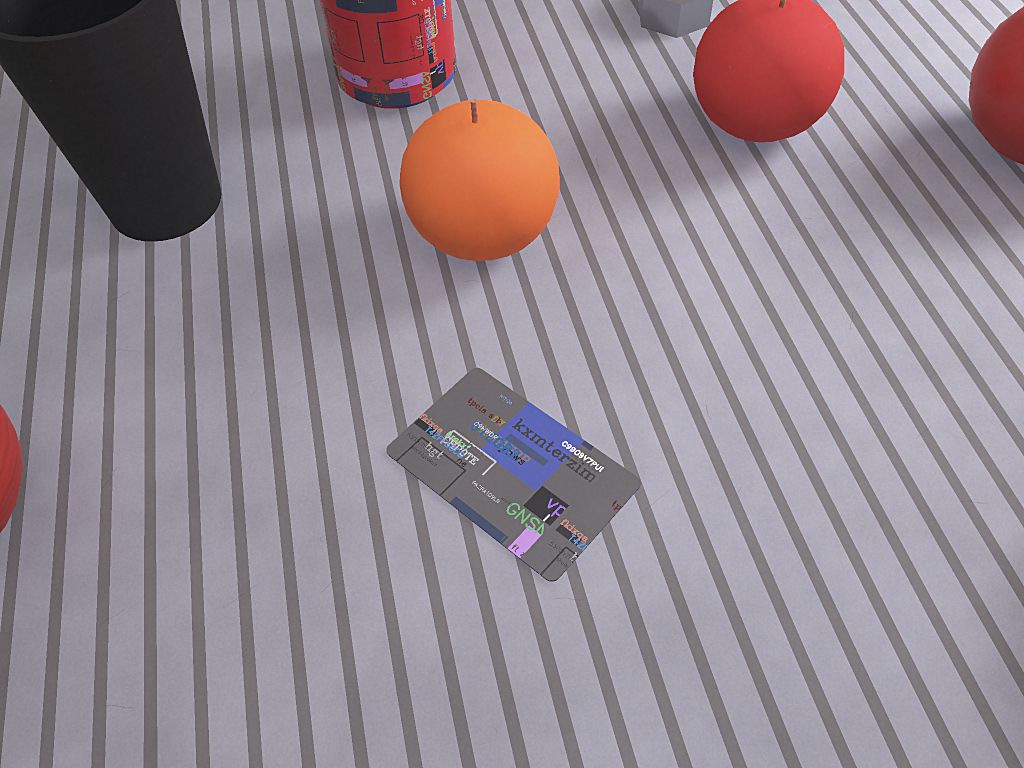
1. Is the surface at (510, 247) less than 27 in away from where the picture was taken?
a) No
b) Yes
b)
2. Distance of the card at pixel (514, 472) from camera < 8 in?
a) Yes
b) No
b)
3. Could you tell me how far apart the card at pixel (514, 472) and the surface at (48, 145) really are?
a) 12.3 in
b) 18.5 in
a)
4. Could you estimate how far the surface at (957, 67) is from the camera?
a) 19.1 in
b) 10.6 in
a)
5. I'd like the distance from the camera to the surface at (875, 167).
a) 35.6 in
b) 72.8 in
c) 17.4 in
c)
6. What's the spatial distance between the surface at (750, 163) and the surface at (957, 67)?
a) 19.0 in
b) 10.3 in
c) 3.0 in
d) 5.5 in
d)
